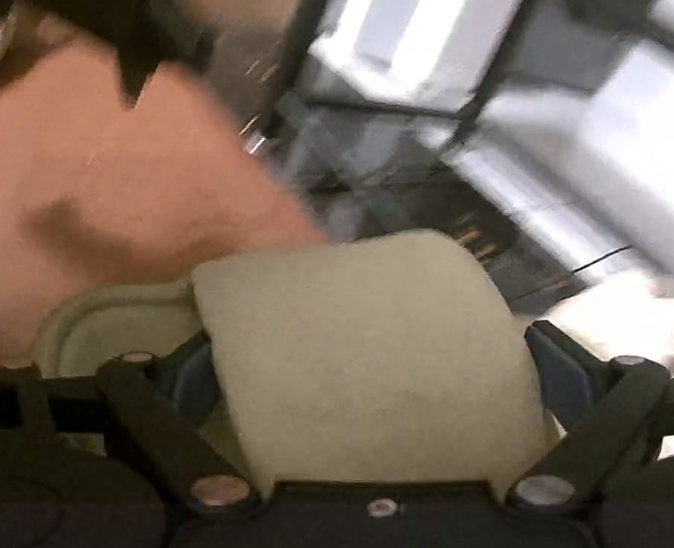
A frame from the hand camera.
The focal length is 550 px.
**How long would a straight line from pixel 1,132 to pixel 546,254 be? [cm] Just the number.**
52.4

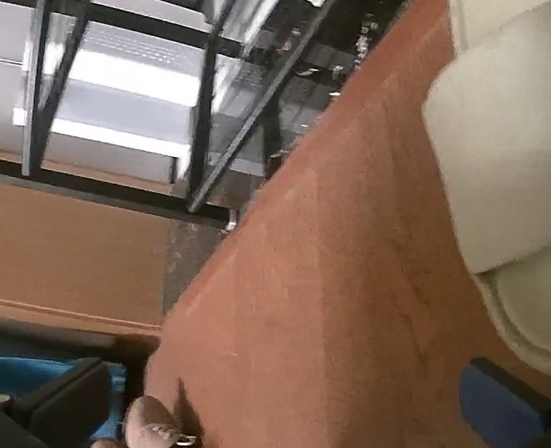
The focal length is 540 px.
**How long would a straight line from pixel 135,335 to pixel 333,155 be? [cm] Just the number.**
63.9

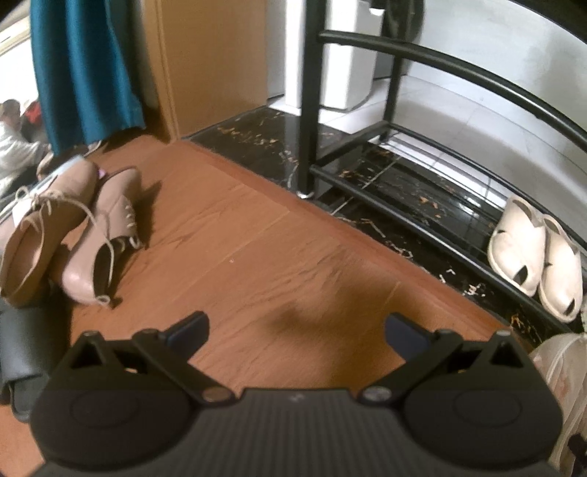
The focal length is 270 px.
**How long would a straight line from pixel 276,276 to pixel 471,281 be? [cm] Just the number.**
27.6

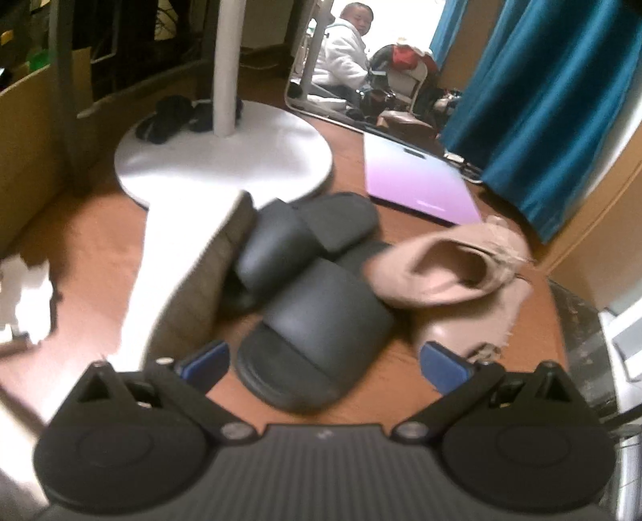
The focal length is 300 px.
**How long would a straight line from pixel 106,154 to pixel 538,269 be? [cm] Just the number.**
90.8

